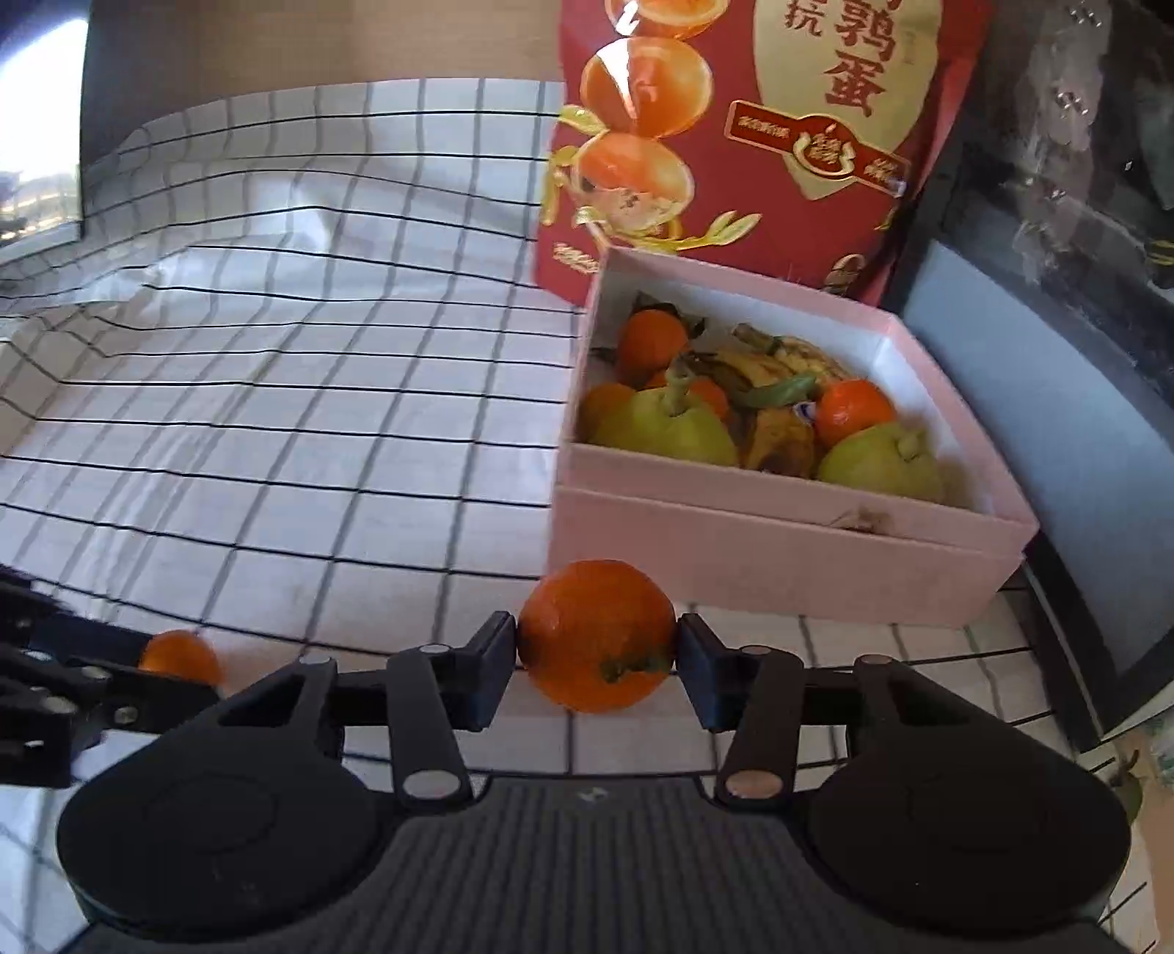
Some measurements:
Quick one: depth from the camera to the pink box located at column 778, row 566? 7.2 in.
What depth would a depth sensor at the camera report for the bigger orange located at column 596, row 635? 4.7 in.
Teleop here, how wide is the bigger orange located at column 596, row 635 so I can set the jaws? 1.4 in.
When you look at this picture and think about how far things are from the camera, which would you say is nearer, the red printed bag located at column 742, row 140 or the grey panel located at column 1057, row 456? The grey panel.
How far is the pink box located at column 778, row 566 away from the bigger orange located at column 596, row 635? 3.6 in.
